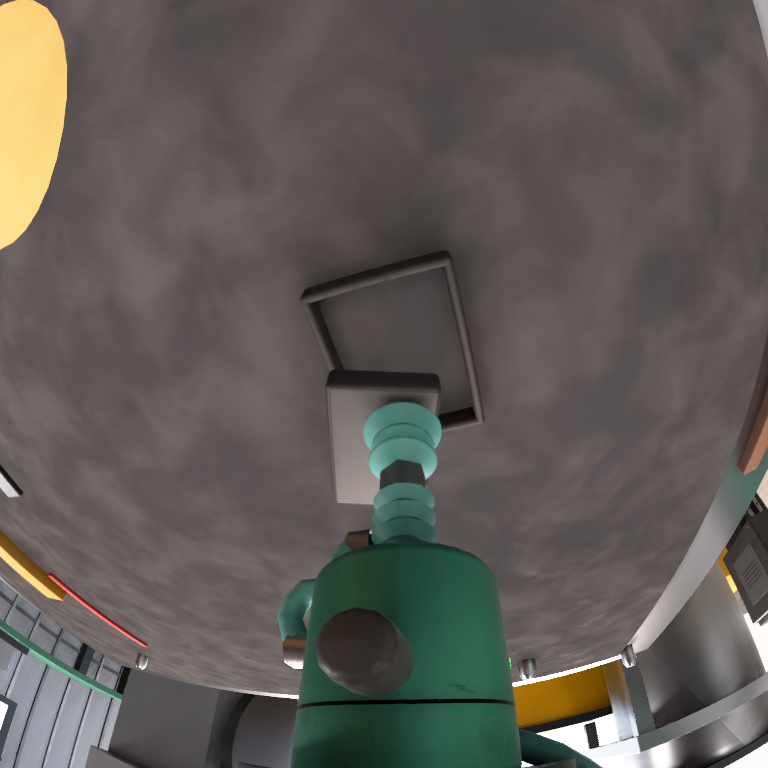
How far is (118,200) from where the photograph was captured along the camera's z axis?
0.13 meters

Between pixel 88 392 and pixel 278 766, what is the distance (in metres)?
1.95

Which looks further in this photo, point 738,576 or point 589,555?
point 738,576

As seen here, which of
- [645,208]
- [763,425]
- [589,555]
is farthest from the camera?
[589,555]

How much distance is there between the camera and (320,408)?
18.4 cm

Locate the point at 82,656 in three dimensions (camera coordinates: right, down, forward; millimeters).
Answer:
(-2864, 2589, 2264)

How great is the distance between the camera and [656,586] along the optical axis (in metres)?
0.31

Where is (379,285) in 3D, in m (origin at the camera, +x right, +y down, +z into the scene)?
(-0.002, -0.039, 0.151)

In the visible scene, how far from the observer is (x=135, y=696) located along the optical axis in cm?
116.8

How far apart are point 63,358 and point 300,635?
0.676ft

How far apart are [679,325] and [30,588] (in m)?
0.94

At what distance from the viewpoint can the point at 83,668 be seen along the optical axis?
2.19 metres

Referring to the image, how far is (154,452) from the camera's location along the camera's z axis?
0.21 metres

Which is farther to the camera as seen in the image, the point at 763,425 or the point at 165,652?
the point at 165,652

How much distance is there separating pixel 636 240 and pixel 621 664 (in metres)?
1.16

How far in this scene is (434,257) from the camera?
137mm

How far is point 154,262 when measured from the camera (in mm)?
144

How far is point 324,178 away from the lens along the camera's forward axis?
5.04 inches

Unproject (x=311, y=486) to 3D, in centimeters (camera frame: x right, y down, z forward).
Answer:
(-4.1, 5.8, 21.5)

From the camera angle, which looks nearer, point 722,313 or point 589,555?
point 722,313

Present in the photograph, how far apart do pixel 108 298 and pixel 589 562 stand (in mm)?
373

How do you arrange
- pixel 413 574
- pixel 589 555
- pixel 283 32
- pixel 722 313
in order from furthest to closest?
1. pixel 589 555
2. pixel 722 313
3. pixel 283 32
4. pixel 413 574

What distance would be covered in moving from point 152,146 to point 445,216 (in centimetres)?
12.1
